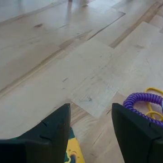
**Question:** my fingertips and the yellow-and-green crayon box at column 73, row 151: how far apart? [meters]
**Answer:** 0.038

